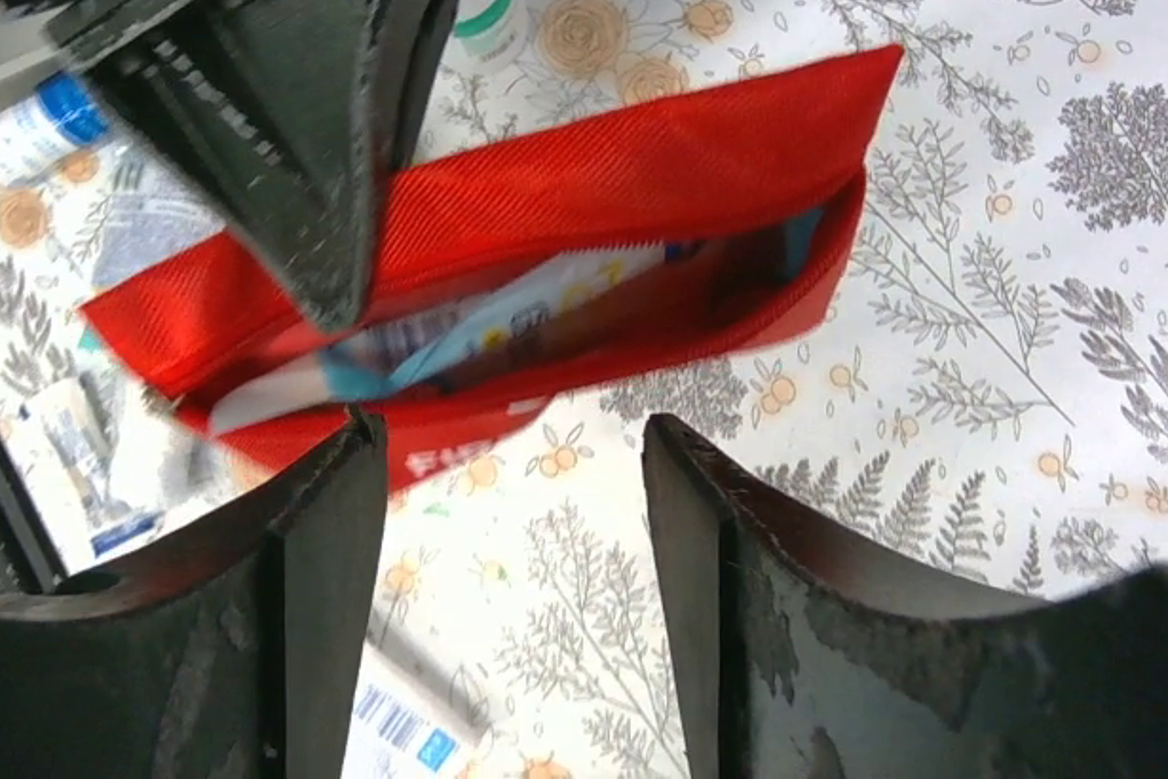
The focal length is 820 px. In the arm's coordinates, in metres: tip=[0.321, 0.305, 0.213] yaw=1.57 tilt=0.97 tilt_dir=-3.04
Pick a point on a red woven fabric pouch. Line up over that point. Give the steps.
Red woven fabric pouch: pixel (697, 166)
Going straight down, the gripper lands at: (587, 416)
Gap right in the image ~ 0.036 m
Gap up in the image ~ 0.054 m
Image right, in the arm's axes = (cos(yaw), sin(yaw)) = (cos(1.57), sin(1.57)) = (0.001, 1.000)
Image up, in the arm's axes = (-sin(yaw), cos(yaw)) = (-1.000, 0.001)
Move = gap right * image right + gap up * image up = 0.036 * (0.001, 1.000) + 0.054 * (-1.000, 0.001) = (-0.054, 0.036) m
Target = tip + move = (0.321, 0.305) + (-0.054, 0.036) = (0.267, 0.341) m
Length of the move = sqrt((-0.054)**2 + 0.036**2) = 0.065 m
Already lined up (within 0.02 m)? 0.065 >= 0.02, so no
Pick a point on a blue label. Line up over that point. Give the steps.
Blue label: pixel (76, 132)
Going straight down, the gripper lands at: (587, 416)
Gap right in the image ~ -0.230 m
Gap up in the image ~ 0.130 m
Image right, in the arm's axes = (cos(yaw), sin(yaw)) = (cos(1.57), sin(1.57)) = (0.001, 1.000)
Image up, in the arm's axes = (-sin(yaw), cos(yaw)) = (-1.000, 0.001)
Move = gap right * image right + gap up * image up = -0.230 * (0.001, 1.000) + 0.130 * (-1.000, 0.001) = (-0.130, -0.230) m
Target = tip + move = (0.321, 0.305) + (-0.130, -0.230) = (0.191, 0.075) m
Length of the move = sqrt((-0.130)**2 + (-0.230)**2) = 0.264 m
Already lined up (within 0.02 m)? 0.264 >= 0.02, so no
